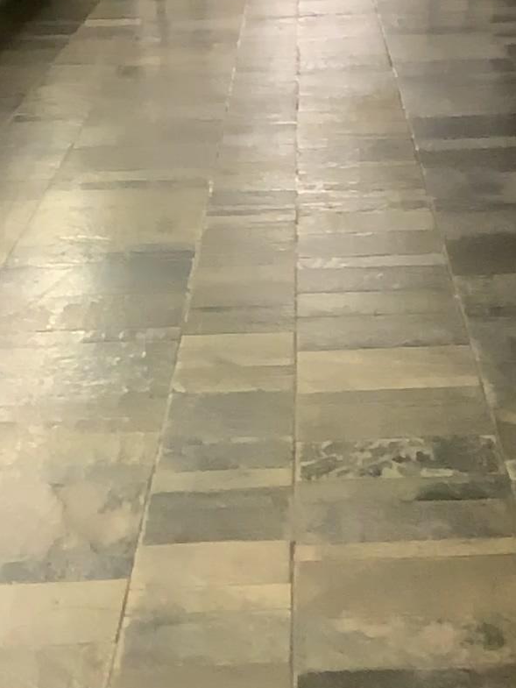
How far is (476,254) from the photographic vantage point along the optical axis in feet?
13.6

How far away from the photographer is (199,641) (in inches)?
96.9

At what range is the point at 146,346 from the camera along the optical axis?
3634 millimetres

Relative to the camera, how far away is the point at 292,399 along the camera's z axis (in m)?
3.31

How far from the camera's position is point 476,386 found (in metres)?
3.34

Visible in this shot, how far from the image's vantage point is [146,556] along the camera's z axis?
8.92 feet

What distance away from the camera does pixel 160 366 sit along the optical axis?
3517 millimetres

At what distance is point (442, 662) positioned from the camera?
2371 millimetres

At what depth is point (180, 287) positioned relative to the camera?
4.00 m
